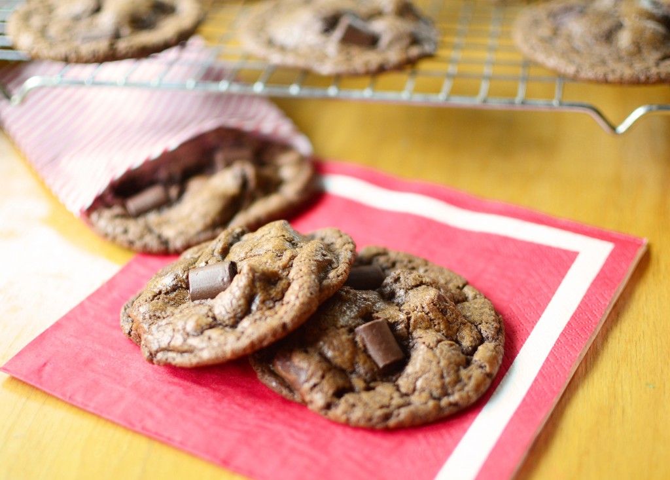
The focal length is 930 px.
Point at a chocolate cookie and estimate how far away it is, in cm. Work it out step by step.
Position in the image: (390, 346)
Edge pixels: (258, 376), (501, 319)
Size in pixels = √((501 − 258)² + (376 − 319)²) = 250 px
True size ≈ 7.2 cm
Depth = focal length × true size ÷ size in pixels = 930 × 7.2 ÷ 250 = 26.8 cm
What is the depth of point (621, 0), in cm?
35.3
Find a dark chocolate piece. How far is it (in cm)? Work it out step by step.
Position in the image: (381, 343)
Edge pixels: (366, 323), (394, 364)
Size in pixels = √((394 − 366)² + (364 − 323)²) = 50 px
True size ≈ 1.4 cm
Depth = focal length × true size ÷ size in pixels = 930 × 1.4 ÷ 50 = 26.0 cm
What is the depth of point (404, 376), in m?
0.27
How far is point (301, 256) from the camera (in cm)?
27.9
